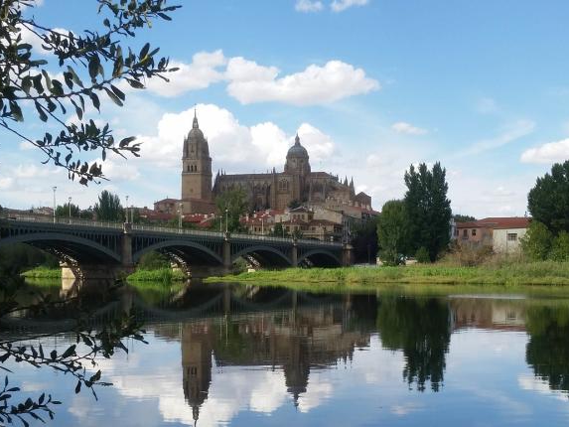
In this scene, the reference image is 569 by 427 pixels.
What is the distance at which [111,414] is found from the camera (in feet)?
47.9

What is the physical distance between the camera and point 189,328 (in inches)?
1235

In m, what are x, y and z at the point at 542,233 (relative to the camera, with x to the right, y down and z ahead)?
(27.89, 2.20, 78.16)

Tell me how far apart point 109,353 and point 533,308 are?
124 feet

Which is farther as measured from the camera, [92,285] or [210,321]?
[92,285]

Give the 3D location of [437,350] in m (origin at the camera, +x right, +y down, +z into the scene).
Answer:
(4.99, 4.46, 23.62)

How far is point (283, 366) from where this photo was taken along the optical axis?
20.1 meters

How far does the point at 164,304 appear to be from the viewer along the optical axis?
153 ft

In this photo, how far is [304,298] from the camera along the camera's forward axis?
171ft

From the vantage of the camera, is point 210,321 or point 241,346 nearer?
point 241,346

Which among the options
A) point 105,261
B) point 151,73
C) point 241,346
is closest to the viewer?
point 151,73

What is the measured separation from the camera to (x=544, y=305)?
41.3 metres

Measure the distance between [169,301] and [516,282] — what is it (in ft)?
109

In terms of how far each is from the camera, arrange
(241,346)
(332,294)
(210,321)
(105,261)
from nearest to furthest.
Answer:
(241,346)
(210,321)
(332,294)
(105,261)

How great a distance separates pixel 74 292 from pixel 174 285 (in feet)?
62.0

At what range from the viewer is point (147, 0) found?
16.1ft

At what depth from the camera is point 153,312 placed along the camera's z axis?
40.0m

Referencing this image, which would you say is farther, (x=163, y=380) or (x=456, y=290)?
(x=456, y=290)

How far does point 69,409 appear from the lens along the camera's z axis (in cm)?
1507

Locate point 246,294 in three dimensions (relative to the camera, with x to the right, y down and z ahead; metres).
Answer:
(-3.09, 6.63, 59.29)

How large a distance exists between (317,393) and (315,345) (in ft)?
29.2

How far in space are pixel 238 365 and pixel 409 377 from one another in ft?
15.8

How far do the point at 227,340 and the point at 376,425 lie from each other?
13.6m
